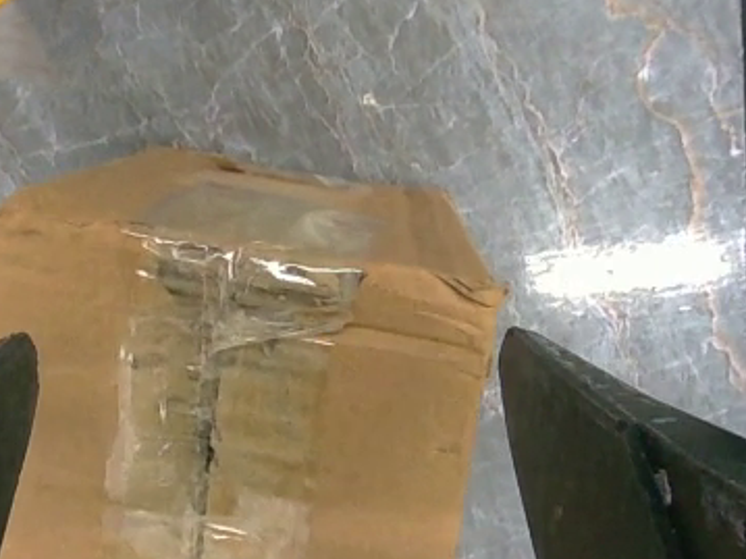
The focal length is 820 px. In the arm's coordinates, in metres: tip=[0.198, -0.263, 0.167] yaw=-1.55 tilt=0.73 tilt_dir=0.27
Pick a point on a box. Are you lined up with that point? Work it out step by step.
Box: at (267, 343)
Spot straight below the gripper: (289, 320)
Offset right in the picture ≈ -0.004 m
Offset up in the picture ≈ -0.005 m
Picture right, in the arm's axes = (cos(yaw), sin(yaw)) = (cos(-1.55), sin(-1.55)) = (0.021, -1.000)
Picture up, in the arm's axes = (-sin(yaw), cos(yaw)) = (1.000, 0.021)
Move = offset right · picture right + offset up · picture up = -0.004 · (0.021, -1.000) + (-0.005) · (1.000, 0.021) = (-0.005, 0.004) m
Goal = tip + move = (0.198, -0.263) + (-0.005, 0.004) = (0.193, -0.259) m
Length of the move = √((-0.005)² + 0.004²) = 0.006 m
Lined up (within 0.02 m)? 0.006 < 0.02, so yes
